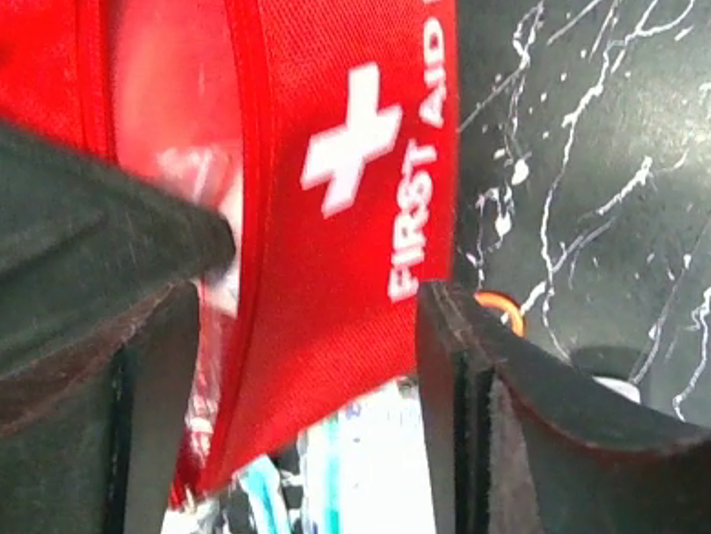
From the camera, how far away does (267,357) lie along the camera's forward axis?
6.74 inches

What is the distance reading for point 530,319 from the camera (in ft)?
0.953

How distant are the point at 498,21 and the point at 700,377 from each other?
15.6 centimetres

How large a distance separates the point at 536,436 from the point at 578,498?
0.040 ft

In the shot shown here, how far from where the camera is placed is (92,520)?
0.300 ft

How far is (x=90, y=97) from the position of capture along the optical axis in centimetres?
14.6

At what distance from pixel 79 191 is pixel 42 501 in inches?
3.51

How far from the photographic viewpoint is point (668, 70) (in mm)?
260

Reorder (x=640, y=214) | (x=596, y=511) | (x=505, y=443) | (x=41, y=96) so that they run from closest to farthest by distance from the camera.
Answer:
(x=596, y=511) < (x=505, y=443) < (x=41, y=96) < (x=640, y=214)

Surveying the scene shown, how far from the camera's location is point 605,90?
26.9 centimetres

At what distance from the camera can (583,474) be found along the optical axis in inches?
2.50

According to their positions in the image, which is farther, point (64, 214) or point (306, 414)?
point (306, 414)

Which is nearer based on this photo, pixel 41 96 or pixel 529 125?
pixel 41 96

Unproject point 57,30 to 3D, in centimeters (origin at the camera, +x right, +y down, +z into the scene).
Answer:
(-5.9, -4.6, 13.7)

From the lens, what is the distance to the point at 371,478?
308 mm

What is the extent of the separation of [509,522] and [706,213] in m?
0.208

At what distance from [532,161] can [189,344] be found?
0.580ft

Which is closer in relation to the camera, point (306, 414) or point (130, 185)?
point (130, 185)

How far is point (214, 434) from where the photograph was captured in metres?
0.176

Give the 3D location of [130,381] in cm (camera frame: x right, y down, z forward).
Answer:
(-3.3, 1.7, 10.8)

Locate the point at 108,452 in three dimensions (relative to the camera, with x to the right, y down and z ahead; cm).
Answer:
(-3.3, 2.5, 9.8)

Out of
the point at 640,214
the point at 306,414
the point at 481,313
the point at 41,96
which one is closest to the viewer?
the point at 481,313

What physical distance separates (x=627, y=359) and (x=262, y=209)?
0.608ft
